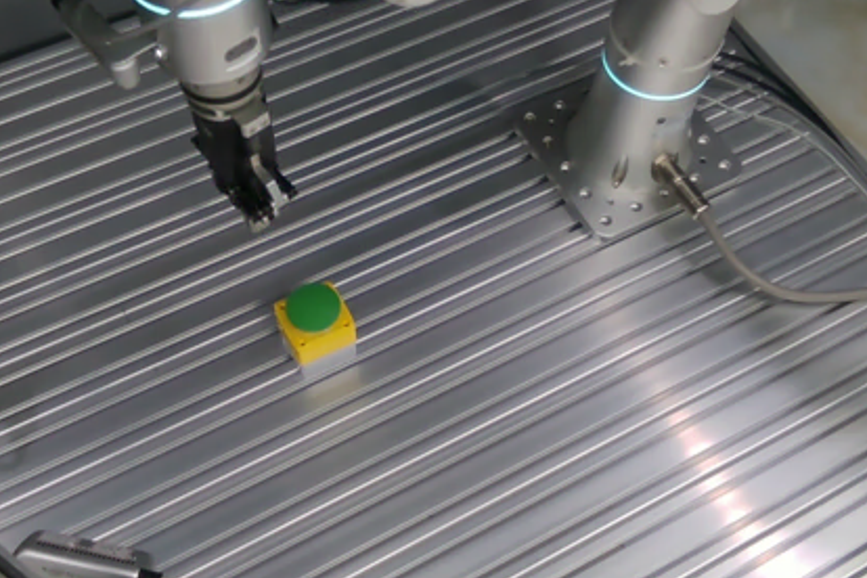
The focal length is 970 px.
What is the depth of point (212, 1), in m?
0.681
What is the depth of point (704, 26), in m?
0.991
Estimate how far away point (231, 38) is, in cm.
71.7
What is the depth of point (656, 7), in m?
0.984
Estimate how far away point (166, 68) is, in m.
0.746
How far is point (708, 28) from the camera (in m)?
0.996
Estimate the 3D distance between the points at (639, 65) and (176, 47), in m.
0.546
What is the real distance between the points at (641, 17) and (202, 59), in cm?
50.2
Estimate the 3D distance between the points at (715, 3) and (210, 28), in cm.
53.1
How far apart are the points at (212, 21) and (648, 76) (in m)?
0.545
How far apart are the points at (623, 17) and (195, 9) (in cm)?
52.8
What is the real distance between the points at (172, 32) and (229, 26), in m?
0.041
